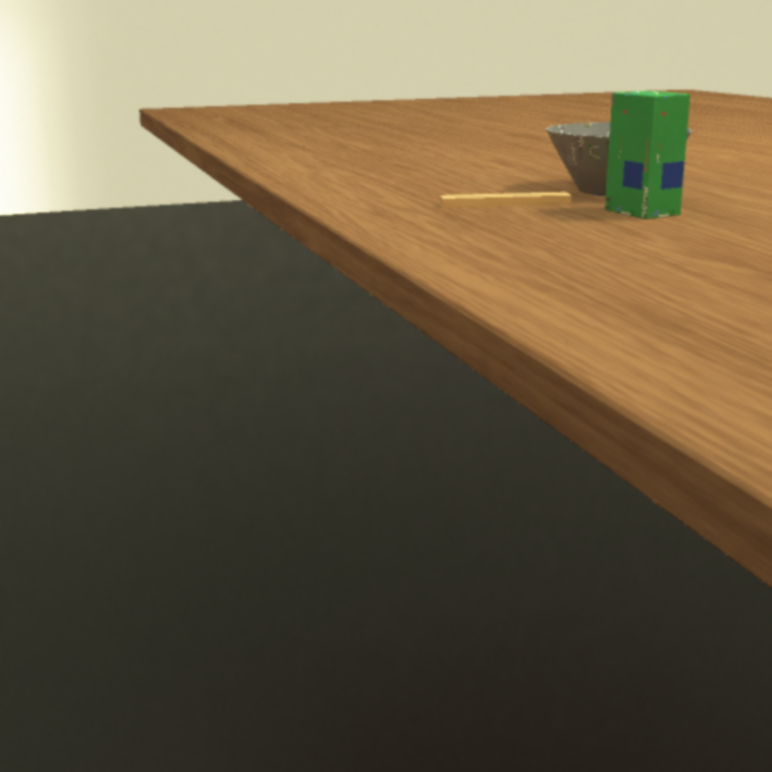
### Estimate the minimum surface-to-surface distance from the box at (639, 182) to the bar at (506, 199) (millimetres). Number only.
37

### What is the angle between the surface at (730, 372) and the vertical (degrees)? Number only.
90

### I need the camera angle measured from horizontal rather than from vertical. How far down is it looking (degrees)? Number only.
19

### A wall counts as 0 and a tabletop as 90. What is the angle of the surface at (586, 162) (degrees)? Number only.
31

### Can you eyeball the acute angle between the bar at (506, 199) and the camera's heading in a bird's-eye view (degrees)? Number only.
83

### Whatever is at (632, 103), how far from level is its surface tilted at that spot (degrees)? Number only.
90

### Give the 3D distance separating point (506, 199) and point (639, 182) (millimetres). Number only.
111

